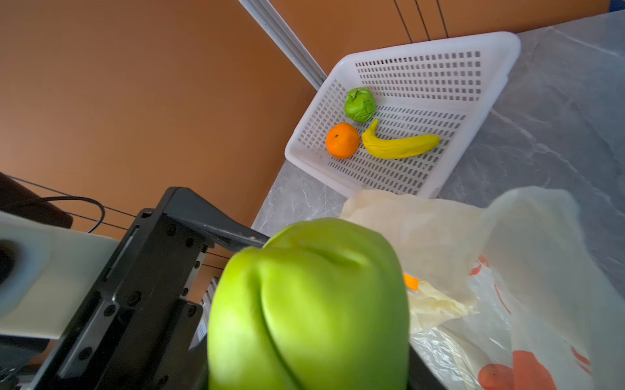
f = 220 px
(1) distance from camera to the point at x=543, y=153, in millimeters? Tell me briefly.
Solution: The distance from the camera to the point at x=543, y=153 is 286 mm.
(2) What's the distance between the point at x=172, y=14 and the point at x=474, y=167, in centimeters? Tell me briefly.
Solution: The distance from the point at x=172, y=14 to the point at x=474, y=167 is 69.6 cm.
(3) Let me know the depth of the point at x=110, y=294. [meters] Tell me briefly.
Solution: The estimated depth of the point at x=110, y=294 from the camera is 0.124 m.
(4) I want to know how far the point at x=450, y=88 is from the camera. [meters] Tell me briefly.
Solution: From the lens, the point at x=450, y=88 is about 0.372 m away.
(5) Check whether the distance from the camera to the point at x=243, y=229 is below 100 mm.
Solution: No
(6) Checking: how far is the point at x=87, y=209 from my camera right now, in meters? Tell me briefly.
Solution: The point at x=87, y=209 is at a depth of 0.509 m.
